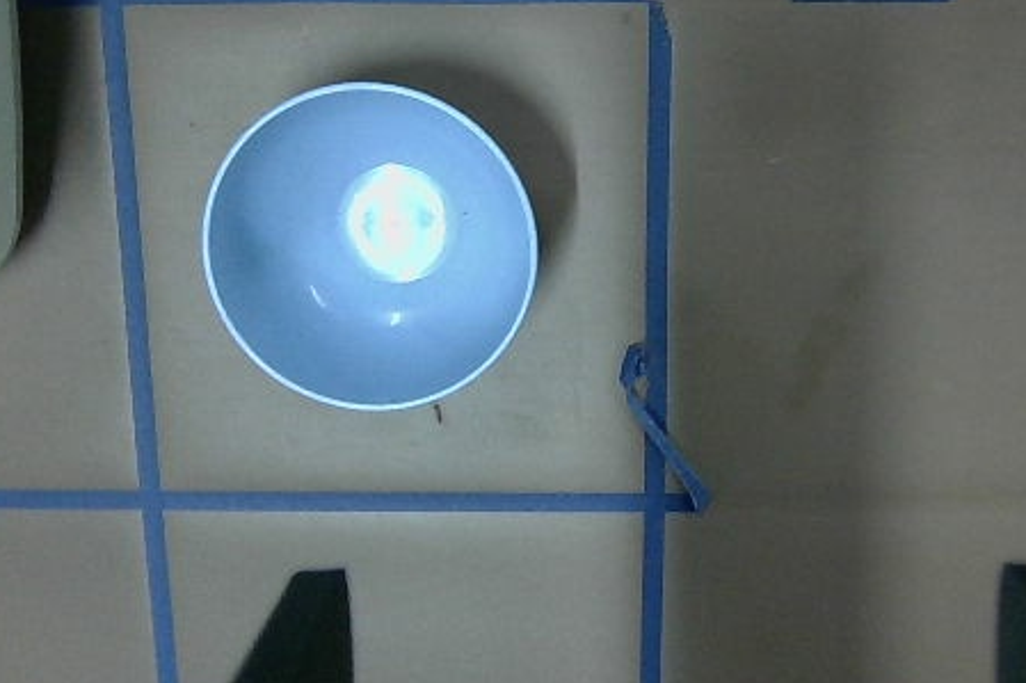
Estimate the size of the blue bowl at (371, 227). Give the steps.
True size ≈ 13.4 cm
Edge pixels: (204, 246), (535, 246)
Apparent size = 535 - 204 = 331 px
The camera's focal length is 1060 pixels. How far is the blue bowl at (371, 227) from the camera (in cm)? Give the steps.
Depth = focal length · true size / apparent size = 1060 · 13.4 / 331 = 42.9 cm
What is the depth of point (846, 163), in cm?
47.0
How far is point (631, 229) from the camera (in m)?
0.48
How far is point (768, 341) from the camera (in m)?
0.49
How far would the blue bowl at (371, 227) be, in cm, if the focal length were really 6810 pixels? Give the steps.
Depth = focal length · true size / apparent size = 6810 · 13.4 / 331 = 275.7 cm
